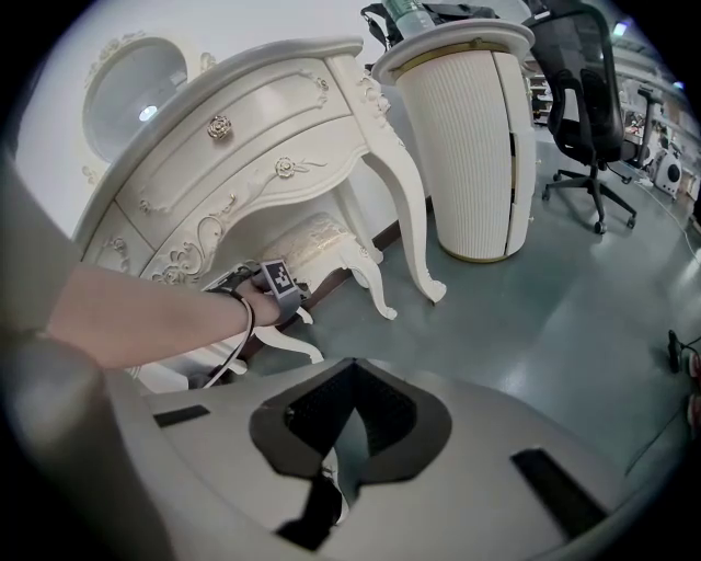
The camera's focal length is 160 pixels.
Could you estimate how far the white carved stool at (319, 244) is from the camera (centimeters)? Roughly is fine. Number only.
36
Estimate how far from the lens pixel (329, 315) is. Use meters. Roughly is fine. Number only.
0.76
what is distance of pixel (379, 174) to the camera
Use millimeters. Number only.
319
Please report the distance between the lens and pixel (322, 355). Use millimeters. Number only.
638
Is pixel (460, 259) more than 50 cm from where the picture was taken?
Yes.
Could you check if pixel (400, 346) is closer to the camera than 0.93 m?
Yes.
